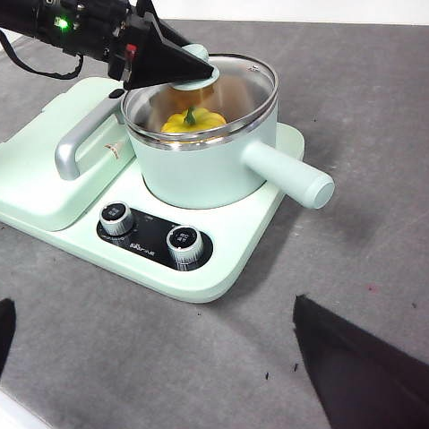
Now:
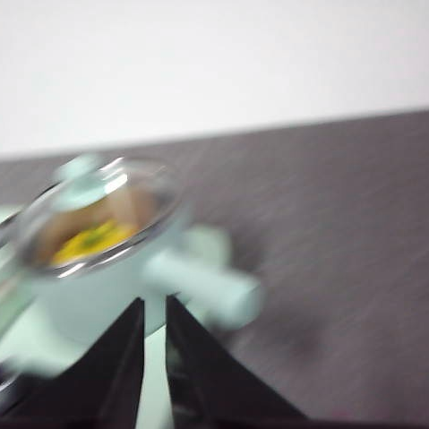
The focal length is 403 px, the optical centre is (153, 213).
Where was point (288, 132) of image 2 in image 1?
[393, 31]
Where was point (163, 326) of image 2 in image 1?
[240, 201]
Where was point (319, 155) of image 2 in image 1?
[418, 64]
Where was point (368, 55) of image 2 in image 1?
out of view
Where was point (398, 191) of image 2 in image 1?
out of view
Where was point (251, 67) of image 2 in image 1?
out of view
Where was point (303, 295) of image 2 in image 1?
[363, 196]
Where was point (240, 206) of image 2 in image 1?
[324, 105]
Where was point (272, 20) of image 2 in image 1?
out of view
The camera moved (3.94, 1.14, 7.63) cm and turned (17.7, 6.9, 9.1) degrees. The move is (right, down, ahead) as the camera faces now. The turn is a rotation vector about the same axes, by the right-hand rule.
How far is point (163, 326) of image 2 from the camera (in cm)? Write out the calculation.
In image 1: (240, 201)
Lens distortion: small
Corrected for the turn = (240, 201) rotated by (-17.7, -6.9, -9.1) degrees = (199, 317)
Parallax in x = 199 − 163 = 36 px
Pixels from centre = 199 − 153 = 46 px
Depth = (focal length × move right − pixels from centre × move ahead) ÷ parallax = (403 × 3.94 − 46 × 7.63) ÷ 36 = (1587.82 − 350.98) ÷ 36 = 1236.84 ÷ 36 = 34.4 cm
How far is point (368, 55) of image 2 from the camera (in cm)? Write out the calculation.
In image 1: out of view, so can't triangulate
Depth ≈ 62.7 cm
